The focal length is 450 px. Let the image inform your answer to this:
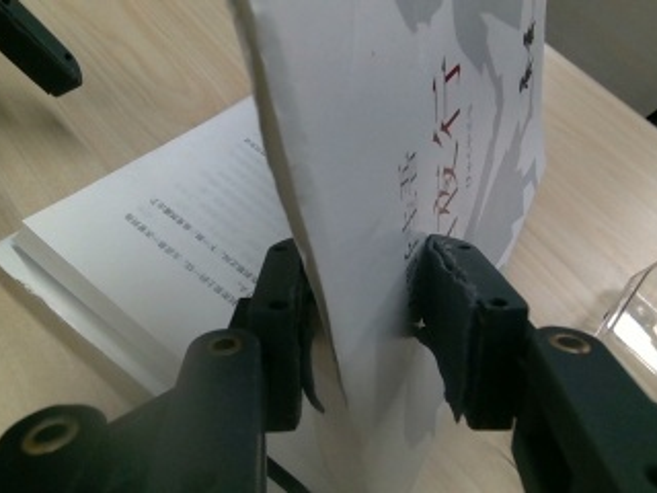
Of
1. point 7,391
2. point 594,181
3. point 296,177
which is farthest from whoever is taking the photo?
point 594,181

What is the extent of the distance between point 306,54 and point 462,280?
49 mm

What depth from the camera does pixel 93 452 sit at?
0.051m

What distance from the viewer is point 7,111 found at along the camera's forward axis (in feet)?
0.685

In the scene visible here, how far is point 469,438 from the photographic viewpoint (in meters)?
0.183

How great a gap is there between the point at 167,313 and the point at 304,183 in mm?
110

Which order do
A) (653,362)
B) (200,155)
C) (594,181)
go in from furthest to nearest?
1. (594,181)
2. (653,362)
3. (200,155)

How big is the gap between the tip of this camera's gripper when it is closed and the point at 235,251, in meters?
0.078

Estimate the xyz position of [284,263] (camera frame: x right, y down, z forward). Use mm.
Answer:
(-9, 4, 91)

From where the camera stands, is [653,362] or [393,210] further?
[653,362]

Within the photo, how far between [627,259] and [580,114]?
0.472 ft

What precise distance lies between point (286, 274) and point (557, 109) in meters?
0.346

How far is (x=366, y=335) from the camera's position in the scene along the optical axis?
87 mm

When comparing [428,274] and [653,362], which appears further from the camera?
[653,362]

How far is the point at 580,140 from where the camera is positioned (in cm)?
33.6

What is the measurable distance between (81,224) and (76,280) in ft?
0.064

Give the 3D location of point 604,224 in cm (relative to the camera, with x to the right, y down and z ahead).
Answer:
(17.9, -1.4, 28.8)

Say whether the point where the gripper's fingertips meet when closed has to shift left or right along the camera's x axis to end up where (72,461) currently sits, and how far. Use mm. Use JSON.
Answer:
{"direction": "left", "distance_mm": 37}

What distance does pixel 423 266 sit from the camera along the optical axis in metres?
0.109

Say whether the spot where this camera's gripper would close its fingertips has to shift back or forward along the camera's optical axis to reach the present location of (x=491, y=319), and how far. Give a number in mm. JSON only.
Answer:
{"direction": "back", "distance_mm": 39}

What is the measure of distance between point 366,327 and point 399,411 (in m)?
0.043

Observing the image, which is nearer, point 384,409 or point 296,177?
point 296,177

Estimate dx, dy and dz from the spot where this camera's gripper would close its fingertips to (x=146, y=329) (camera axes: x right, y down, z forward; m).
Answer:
(-0.071, 0.022, 0.040)

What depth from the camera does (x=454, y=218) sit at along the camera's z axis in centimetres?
14.3

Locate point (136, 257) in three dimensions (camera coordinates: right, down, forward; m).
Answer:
(-0.069, 0.004, 0.159)

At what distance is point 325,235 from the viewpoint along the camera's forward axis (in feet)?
0.230

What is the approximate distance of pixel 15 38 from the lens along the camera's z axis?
184 mm
